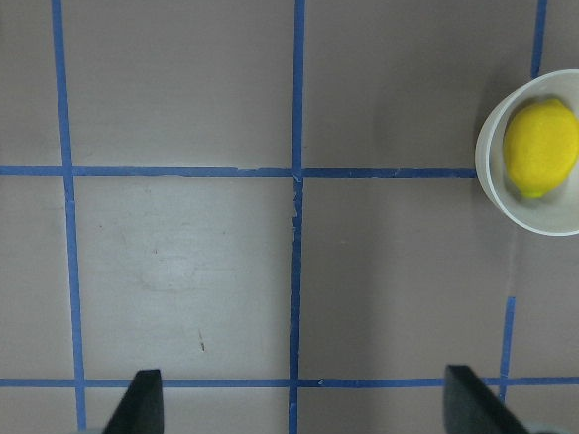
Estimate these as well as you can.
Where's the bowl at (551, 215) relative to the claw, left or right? With the gripper as reference, the bowl at (551, 215) sits to the right.
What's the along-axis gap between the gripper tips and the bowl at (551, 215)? The approach-axis offset between the TCP and the bowl at (551, 215) is 0.307 m.
